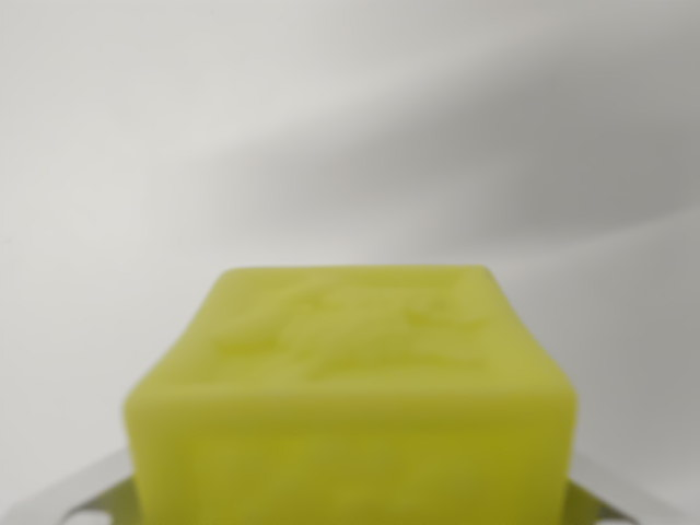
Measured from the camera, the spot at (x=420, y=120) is 0.233 m away.
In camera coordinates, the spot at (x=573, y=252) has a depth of 0.248 m.
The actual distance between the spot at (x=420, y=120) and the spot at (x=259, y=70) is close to 0.069 m.
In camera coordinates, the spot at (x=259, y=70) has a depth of 0.227 m.
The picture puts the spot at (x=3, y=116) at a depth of 0.234 m.
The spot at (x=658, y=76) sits 0.227 m from the camera.
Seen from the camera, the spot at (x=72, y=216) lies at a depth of 0.246 m.
